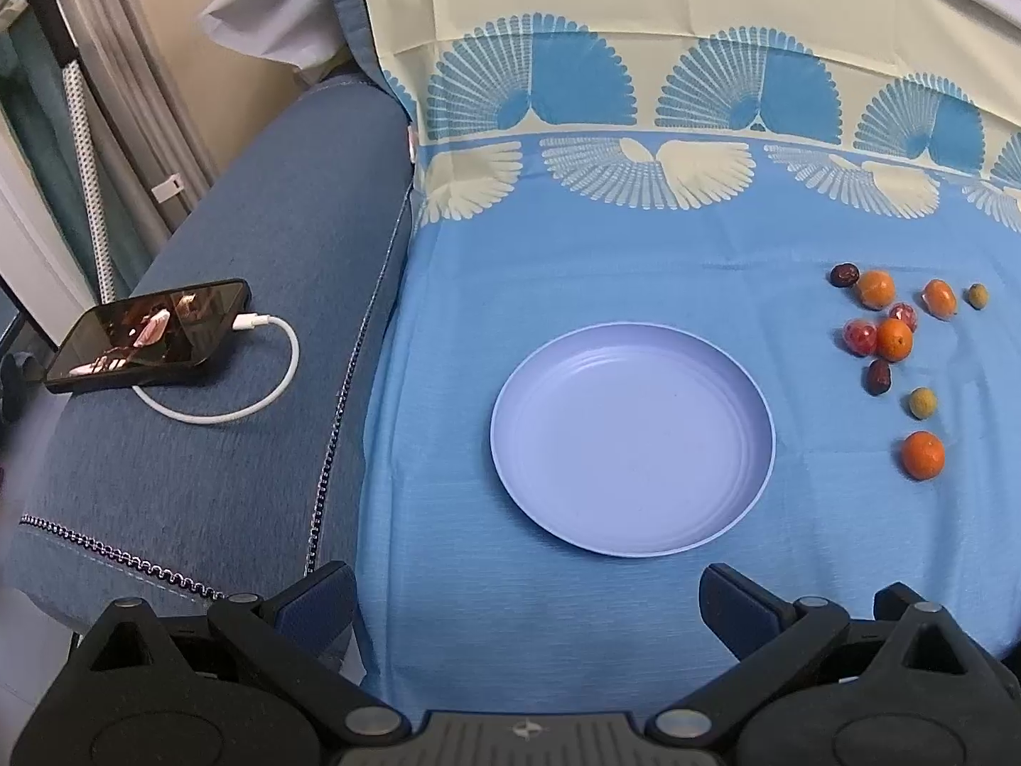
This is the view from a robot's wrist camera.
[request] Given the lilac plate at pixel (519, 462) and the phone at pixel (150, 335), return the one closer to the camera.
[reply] The phone.
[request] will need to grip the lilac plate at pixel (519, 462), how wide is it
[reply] 19.9cm.
